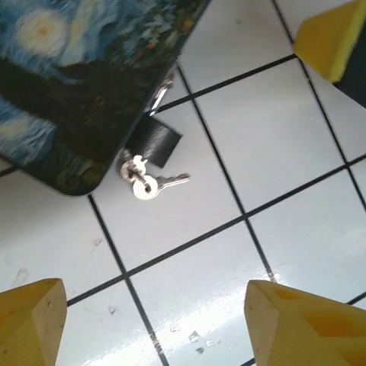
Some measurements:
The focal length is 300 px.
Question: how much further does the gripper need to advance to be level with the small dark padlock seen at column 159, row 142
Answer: roughly 13.9 cm

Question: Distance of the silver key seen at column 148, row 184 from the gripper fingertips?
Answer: roughly 13.0 cm

